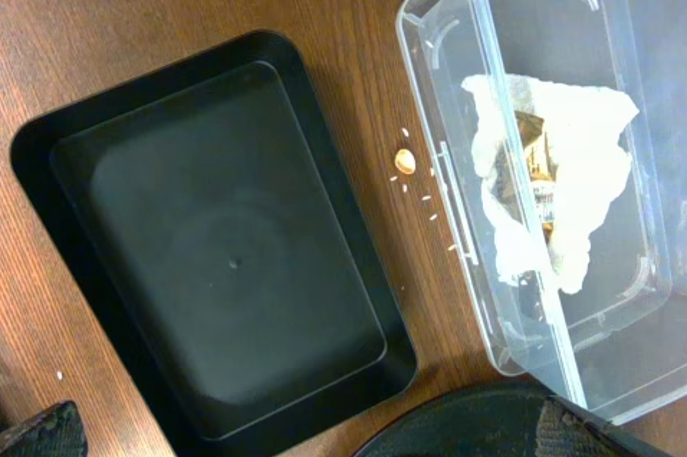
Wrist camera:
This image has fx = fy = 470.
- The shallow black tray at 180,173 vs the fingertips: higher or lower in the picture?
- Higher.
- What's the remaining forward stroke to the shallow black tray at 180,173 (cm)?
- 25.1 centimetres.
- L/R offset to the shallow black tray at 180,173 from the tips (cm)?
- 9.5 centimetres to the left.
